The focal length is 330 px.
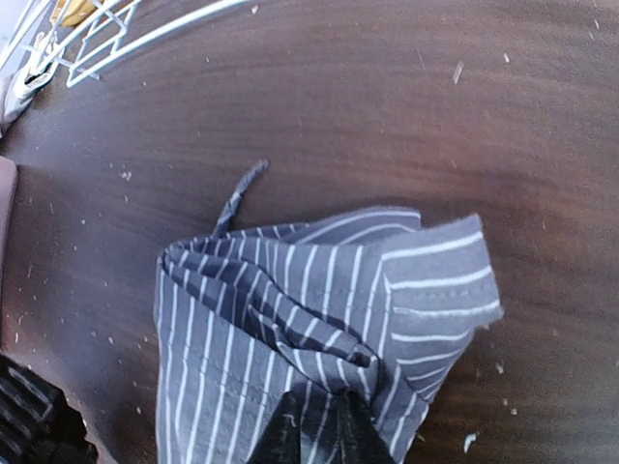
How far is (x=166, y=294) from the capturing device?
12.2 centimetres

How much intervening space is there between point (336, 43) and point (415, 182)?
0.224 ft

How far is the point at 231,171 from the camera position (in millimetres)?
128

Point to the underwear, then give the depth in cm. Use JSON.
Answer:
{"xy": [319, 320], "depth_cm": 10.0}

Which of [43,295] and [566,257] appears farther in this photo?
[43,295]

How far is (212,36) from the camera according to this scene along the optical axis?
0.491 ft

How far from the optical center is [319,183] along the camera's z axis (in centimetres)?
11.3

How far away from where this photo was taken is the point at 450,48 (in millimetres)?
101

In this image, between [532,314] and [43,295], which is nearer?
[532,314]

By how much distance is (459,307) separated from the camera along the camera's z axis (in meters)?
0.086

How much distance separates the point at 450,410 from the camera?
8.5 centimetres

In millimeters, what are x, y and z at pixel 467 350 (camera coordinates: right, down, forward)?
(46, 36, 87)

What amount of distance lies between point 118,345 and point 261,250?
0.341 ft

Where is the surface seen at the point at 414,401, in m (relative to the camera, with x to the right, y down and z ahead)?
(0.030, 0.052, 0.087)

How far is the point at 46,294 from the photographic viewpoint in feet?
0.604

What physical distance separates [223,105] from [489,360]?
14.3 centimetres

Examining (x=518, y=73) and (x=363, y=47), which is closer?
(x=518, y=73)

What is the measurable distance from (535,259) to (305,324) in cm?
7.4
